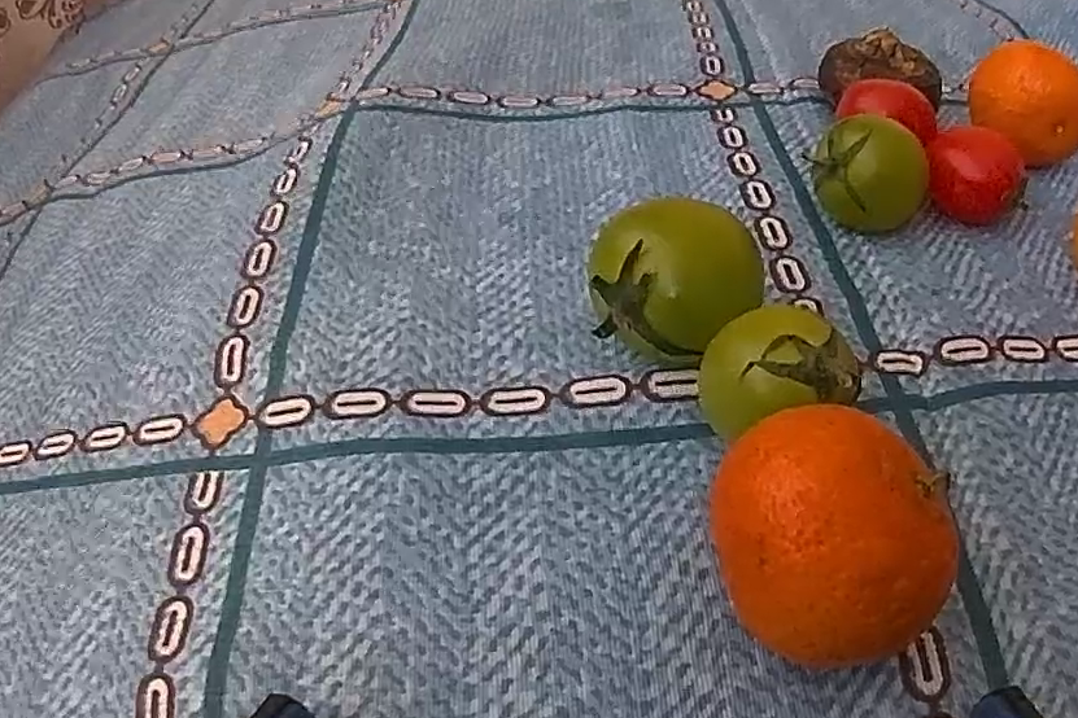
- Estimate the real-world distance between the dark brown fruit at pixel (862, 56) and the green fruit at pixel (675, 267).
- 5 inches
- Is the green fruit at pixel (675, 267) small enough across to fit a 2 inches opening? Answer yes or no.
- yes
